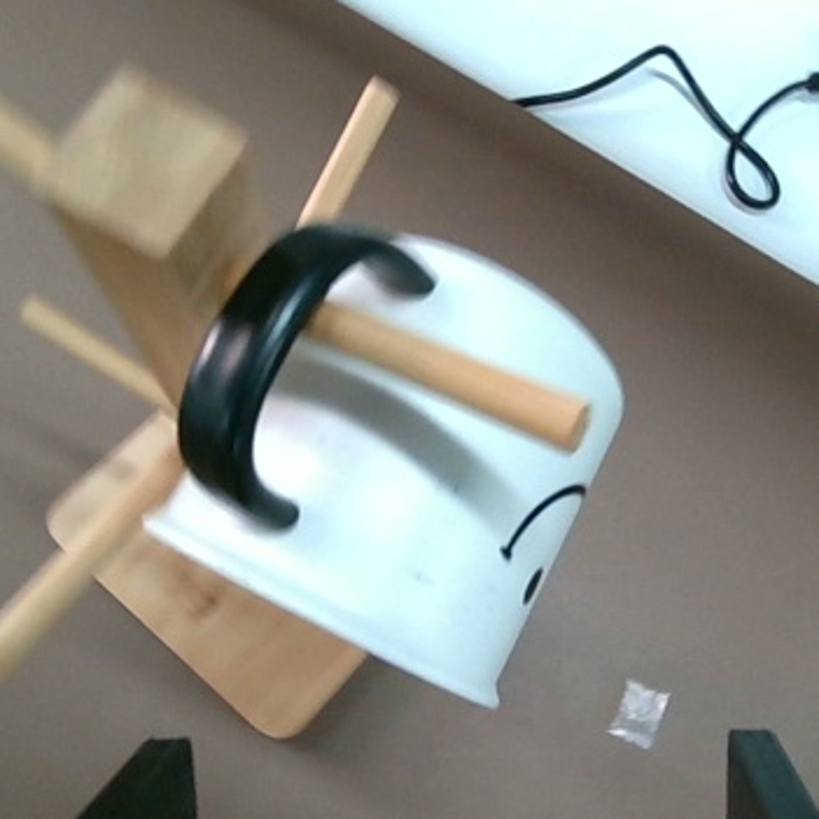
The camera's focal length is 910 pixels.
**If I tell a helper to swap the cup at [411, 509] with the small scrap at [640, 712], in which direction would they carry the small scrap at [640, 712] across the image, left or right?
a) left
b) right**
a

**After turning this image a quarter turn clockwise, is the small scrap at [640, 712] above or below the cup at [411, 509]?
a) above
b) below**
b

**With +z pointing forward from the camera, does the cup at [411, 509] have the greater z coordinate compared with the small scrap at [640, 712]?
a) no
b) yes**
a

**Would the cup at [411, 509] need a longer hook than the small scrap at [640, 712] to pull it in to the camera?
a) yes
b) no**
b

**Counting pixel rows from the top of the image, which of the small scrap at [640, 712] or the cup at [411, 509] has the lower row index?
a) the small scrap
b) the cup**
b

